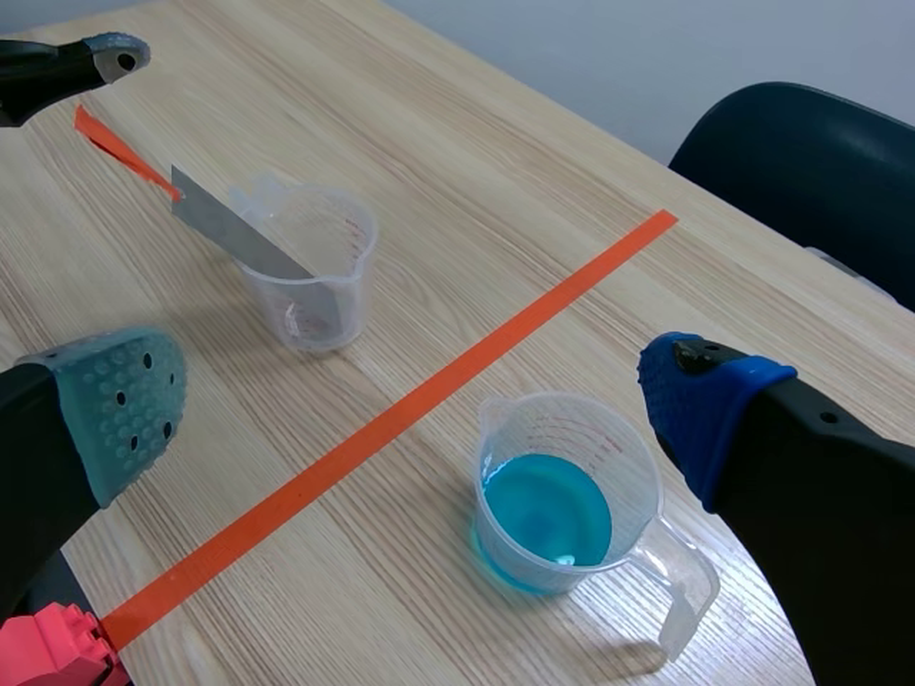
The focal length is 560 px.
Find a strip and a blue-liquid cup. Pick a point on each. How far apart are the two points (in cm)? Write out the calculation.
Strip: at (140, 610), depth ≈ 29.6 cm
Blue-liquid cup: at (569, 428), depth ≈ 31.5 cm
Difference in the image plane ≈ 25.2 cm
Depth difference = 31.5 - 29.6 = 1.9 cm
Straight-line distance = √(difference in the image plane² + depth difference²) = √(25.2² + 1.9²) = 25.3 cm
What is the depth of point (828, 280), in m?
0.501
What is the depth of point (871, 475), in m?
0.064
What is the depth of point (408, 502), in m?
0.345
